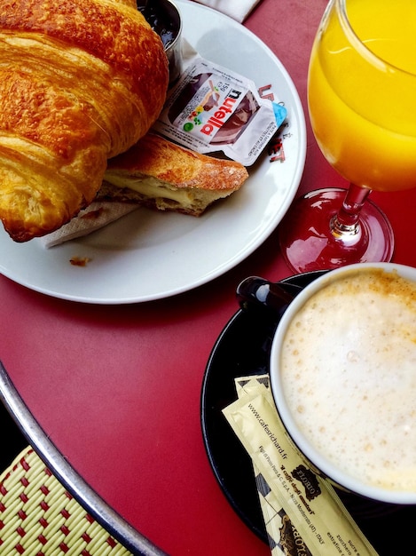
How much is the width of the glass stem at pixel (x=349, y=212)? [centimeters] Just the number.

1.2

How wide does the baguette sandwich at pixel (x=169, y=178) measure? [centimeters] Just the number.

4.0

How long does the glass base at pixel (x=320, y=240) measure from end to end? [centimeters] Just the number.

6.8

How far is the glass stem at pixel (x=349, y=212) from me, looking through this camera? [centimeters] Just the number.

50.0

